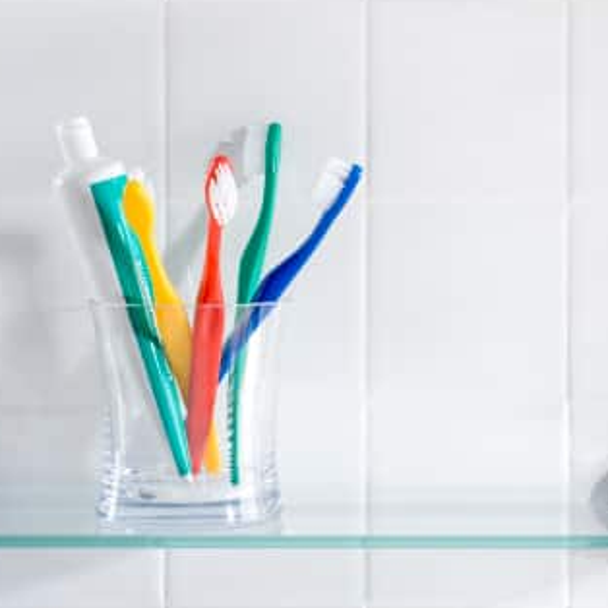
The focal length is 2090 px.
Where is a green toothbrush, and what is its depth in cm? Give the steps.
Location: (252, 279)
Opposite edges: (233, 481), (275, 124)
Span in pixels = √((275 - 233)² + (481 - 124)²) = 359 px
True span ≈ 18.7 cm
Depth = focal length · true span / span in pixels = 2090 · 18.7 / 359 = 108.9 cm
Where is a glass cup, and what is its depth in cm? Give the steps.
Location: (150, 440)
Opposite edges: (169, 306), (202, 525)
Span in pixels = √((202 - 169)² + (525 - 306)²) = 221 px
True span ≈ 11.3 cm
Depth = focal length · true span / span in pixels = 2090 · 11.3 / 221 = 106.9 cm
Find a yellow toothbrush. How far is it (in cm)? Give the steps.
Location: (167, 299)
Opposite edges: (132, 175), (213, 473)
Span in pixels = √((213 - 132)² + (473 - 175)²) = 309 px
True span ≈ 15.8 cm
Depth = focal length · true span / span in pixels = 2090 · 15.8 / 309 = 106.9 cm
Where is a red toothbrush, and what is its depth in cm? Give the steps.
Location: (210, 310)
Opposite edges: (194, 473), (221, 155)
Span in pixels = √((221 - 194)² + (473 - 155)²) = 319 px
True span ≈ 16.2 cm
Depth = focal length · true span / span in pixels = 2090 · 16.2 / 319 = 106.1 cm
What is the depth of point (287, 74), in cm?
114.0
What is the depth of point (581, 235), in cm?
114.3
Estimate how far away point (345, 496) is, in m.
1.131
